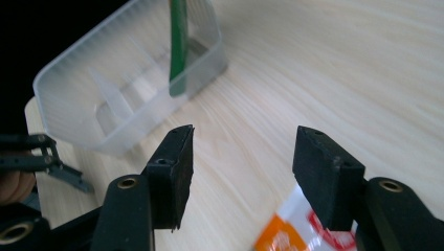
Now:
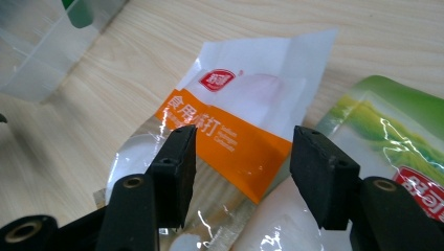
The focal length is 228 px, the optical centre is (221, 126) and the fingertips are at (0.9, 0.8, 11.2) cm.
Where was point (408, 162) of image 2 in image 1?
out of view
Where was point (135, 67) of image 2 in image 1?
[224, 156]
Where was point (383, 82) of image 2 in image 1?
out of view
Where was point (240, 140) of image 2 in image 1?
out of view
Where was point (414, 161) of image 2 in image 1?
out of view
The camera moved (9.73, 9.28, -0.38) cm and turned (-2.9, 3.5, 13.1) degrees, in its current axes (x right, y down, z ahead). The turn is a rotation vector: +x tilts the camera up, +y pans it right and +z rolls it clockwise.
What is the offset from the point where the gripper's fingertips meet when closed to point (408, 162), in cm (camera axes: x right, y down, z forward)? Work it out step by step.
In image 1: out of view, so can't triangulate
Depth ≈ 12.4 cm
Right of the camera = (x - centre x) · depth / focal length = (408 - 221) · 12.4 / 228 = 10.2 cm
Down from the camera = (y - centre y) · depth / focal length = (162 - 126) · 12.4 / 228 = 2.0 cm
Offset = (right, down, depth) - fingertips = (10.2, 2.0, 12.4) - (0.9, 0.8, 11.2) = (9.3, 1.2, 1.2) cm
Would closing now pinch that exact spot? no
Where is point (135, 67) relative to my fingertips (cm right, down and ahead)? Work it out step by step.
In image 1: (224, 156)
Lens distortion: small
With the camera's turn undone = (224, 156) rotated by (2.9, -3.5, -13.1) degrees = (216, 145)
Disparity in x = 216 - 135 = 81 px
Pixels from centre = 216 - 221 = -5 px
Depth = (focal length · move right - pixels from centre · move ahead) / disparity = (228 · 9.73 - (-5) · (-0.38)) / 81 = (2218.44 - 1.9) / 81 = 2216.54 / 81 = 27.4 cm
Right of the camera = (x - centre x) · depth / focal length = (135 - 221) · 27.4 / 228 = -10.3 cm
Down from the camera = (y - centre y) · depth / focal length = (67 - 126) · 27.4 / 228 = -7.1 cm
Offset = (right, down, depth) - fingertips = (-10.3, -7.1, 27.4) - (0.9, 0.8, 11.2) = (-11.2, -7.9, 16.2) cm
Would closing now pinch that exact spot? no
